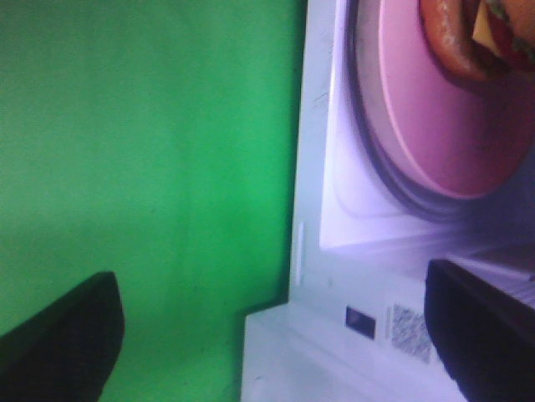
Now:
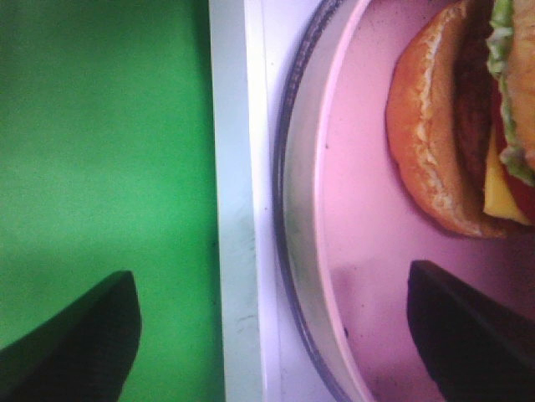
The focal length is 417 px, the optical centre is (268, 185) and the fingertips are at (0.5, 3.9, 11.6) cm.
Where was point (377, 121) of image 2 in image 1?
out of view
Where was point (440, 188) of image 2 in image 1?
[448, 28]
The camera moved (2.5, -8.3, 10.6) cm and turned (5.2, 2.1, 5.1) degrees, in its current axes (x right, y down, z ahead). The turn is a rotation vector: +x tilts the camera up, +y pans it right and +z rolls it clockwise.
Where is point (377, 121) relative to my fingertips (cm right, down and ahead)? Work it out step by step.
In image 1: out of view, so can't triangulate
Depth by eye ≈ 17.5 cm
Right of the camera = (x − centre x) × depth / focal length = (377 − 268) × 17.5 / 417 = 4.6 cm
Down from the camera = (y − centre y) × depth / focal length = (121 − 185) × 17.5 / 417 = -2.7 cm
Offset = (right, down, depth) − fingertips = (4.6, -2.7, 17.5) − (0.5, 3.9, 11.6) = (4.1, -6.6, 5.9) cm
Would closing now pinch that exact spot? no
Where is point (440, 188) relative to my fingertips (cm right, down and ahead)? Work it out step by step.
In image 1: (448, 28)
Lens distortion: small
With the camera's turn undone = (448, 28) rotated by (-5.2, -2.1, -5.1) degrees = (413, 58)
Parallax in y = 58 − 188 = -130 px
Pixels from centre = 58 − 185 = -127 px
Depth = (focal length × move down − pixels from centre × move ahead) / parallax = (417 × (-8.3) − (-127) × 10.6) / (-130) = (-3461.1 − (-1346.2)) / (-130) = -2114.9 / (-130) = 16.3 cm
Right of the camera = (x − centre x) × depth / focal length = (440 − 268) × 16.3 / 417 = 6.7 cm
Down from the camera = (y − centre y) × depth / focal length = (188 − 185) × 16.3 / 417 = 0.1 cm
Offset = (right, down, depth) − fingertips = (6.7, 0.1, 16.3) − (0.5, 3.9, 11.6) = (6.2, -3.8, 4.7) cm
Would closing now pinch that exact spot? no
